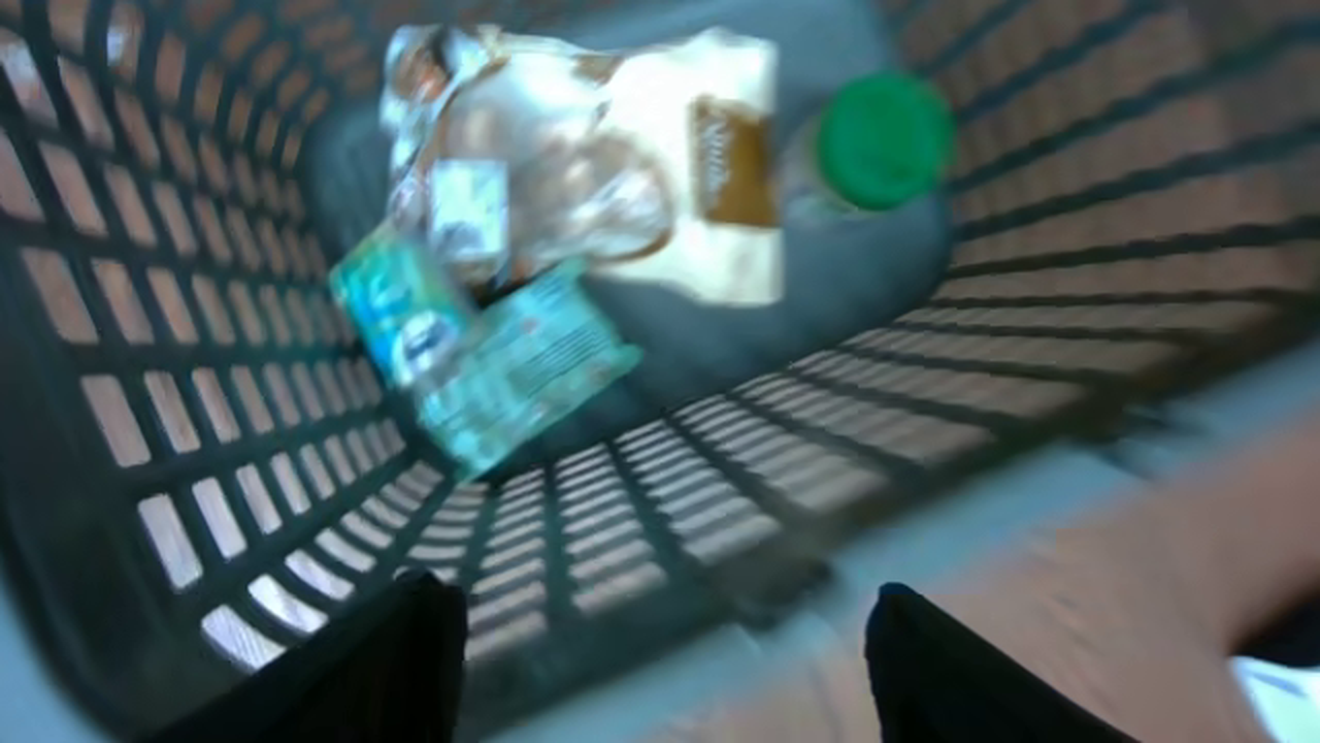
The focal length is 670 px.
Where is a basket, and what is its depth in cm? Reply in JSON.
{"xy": [184, 413], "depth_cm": 19.9}
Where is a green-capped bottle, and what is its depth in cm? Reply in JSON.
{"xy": [883, 135], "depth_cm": 33.4}
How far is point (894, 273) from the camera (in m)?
0.420
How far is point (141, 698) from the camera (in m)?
0.154
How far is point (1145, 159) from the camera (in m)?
0.290
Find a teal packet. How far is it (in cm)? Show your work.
Location: (487, 353)
Edges: (426, 432), (598, 313)
Size in the image = sqrt((598 - 426)^2 + (432 - 313)^2) = 209 px
True size: about 11.6 cm
Depth = focal length * true size / size in the image = 670 * 11.6 / 209 = 37.2 cm
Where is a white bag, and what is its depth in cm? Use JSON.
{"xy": [619, 153], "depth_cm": 36.6}
